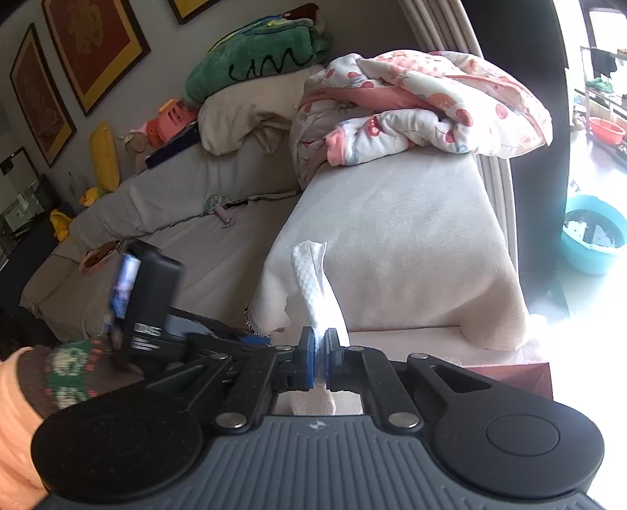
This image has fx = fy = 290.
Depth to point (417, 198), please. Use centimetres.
28.1 centimetres
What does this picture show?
It shows a black gripper at a white textured cloth or tissue, in front of a covered sofa piled with blankets and other household items.
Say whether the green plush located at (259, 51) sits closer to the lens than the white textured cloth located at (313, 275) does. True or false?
false
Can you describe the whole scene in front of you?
My black gripper is in the foreground, with a white textured cloth or tissue upright at its fingertips, and part of another device and a person's patterned sleeve are at the left. Behind them is a sofa with light covers, piled with a pink and white patterned blanket, a green plush item and other things, with framed pictures on the wall above. At the right, a bright area holds a blue basin of water and a rack.
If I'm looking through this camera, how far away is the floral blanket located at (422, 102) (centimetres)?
32.1 centimetres
